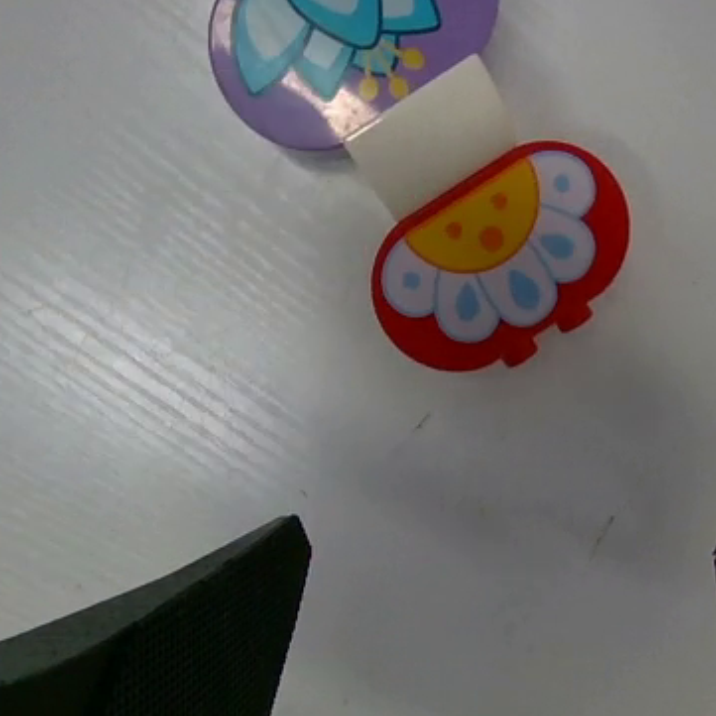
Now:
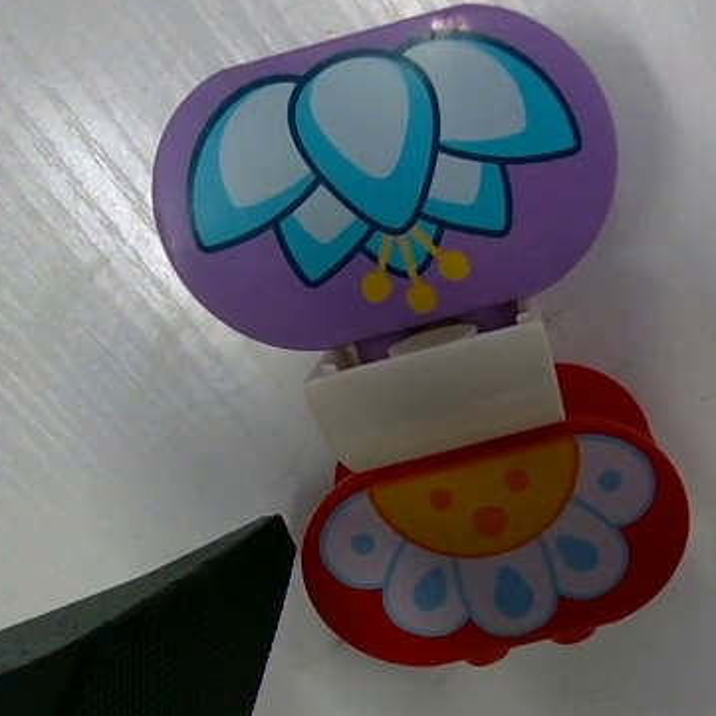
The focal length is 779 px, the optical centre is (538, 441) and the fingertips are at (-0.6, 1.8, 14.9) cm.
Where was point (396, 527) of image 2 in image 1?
[430, 260]
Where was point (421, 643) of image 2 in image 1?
[473, 349]
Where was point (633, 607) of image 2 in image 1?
[610, 278]
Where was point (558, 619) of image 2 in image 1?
[561, 301]
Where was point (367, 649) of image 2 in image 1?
[437, 365]
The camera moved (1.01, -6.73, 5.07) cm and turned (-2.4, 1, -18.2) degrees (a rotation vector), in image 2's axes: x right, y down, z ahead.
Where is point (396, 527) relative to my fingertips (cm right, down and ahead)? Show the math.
Same point in image 1: (430, 260)
Lens distortion: small
Corrected for the turn = (430, 260) rotated by (2.4, -1, 18.2) degrees = (483, 198)
Disparity in y = 198 - 527 = -329 px
Pixels from centre = 198 - 441 = -243 px
Depth = (focal length × move down - pixels from centre × move ahead) / disparity = (779 × (-6.73) - (-243) × 5.07) / (-329) = (-5242.67 - (-1232.01)) / (-329) = -4010.66 / (-329) = 12.2 cm
Right of the camera = (x - centre x) × depth / focal length = (396 - 538) × 12.2 / 779 = -2.2 cm
Down from the camera = (y - centre y) × depth / focal length = (527 - 441) × 12.2 / 779 = 1.3 cm
Offset = (right, down, depth) - fingertips = (-2.2, 1.3, 12.2) - (-0.6, 1.8, 14.9) = (-1.6, -0.5, -2.7) cm
Between the fingers? no
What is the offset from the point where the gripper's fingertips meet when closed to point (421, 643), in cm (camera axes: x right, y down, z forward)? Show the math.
Same point in image 1: (473, 349)
Lens distortion: small
Corrected for the turn = (473, 349) rotated by (2.4, -1, 18.2) degrees = (496, 298)
Disparity in y = 298 - 643 = -345 px
Pixels from centre = 298 - 441 = -143 px
Depth = (focal length × move down - pixels from centre × move ahead) / disparity = (779 × (-6.73) - (-143) × 5.07) / (-345) = (-5242.67 - (-725.01)) / (-345) = -4517.66 / (-345) = 13.1 cm
Right of the camera = (x - centre x) × depth / focal length = (421 - 538) × 13.1 / 779 = -2.0 cm
Down from the camera = (y - centre y) × depth / focal length = (643 - 441) × 13.1 / 779 = 3.4 cm
Offset = (right, down, depth) - fingertips = (-2.0, 3.4, 13.1) - (-0.6, 1.8, 14.9) = (-1.4, 1.6, -1.8) cm
Between the fingers? yes
